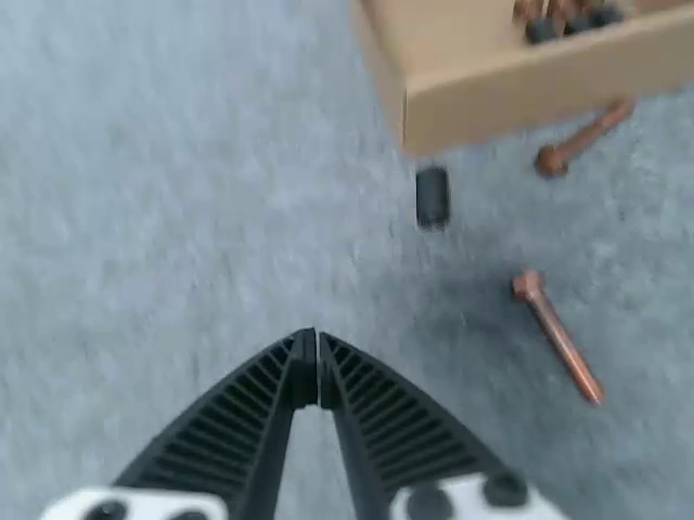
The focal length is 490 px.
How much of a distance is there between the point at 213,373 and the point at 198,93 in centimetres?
19.8

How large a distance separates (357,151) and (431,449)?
0.250 meters

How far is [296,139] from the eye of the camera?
32.3 centimetres

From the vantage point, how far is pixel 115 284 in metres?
0.295

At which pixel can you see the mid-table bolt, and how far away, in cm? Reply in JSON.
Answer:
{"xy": [560, 340], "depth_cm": 25.0}

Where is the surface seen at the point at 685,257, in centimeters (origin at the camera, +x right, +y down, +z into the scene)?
(18.6, -0.2, 26.8)

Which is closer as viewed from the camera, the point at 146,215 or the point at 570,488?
the point at 570,488

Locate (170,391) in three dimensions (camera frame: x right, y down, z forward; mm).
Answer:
(-96, 72, 269)

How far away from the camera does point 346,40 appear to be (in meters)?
0.354

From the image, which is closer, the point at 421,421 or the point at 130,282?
the point at 421,421

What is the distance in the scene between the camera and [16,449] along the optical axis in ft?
0.871

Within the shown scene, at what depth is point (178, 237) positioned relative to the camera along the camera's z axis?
0.303m

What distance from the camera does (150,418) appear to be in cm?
26.5

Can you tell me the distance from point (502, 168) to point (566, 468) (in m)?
0.169

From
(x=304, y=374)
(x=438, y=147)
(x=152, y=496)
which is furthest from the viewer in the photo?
(x=438, y=147)

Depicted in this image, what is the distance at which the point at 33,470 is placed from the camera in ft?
0.856

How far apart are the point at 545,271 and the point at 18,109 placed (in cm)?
38.0

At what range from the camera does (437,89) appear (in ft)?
0.821
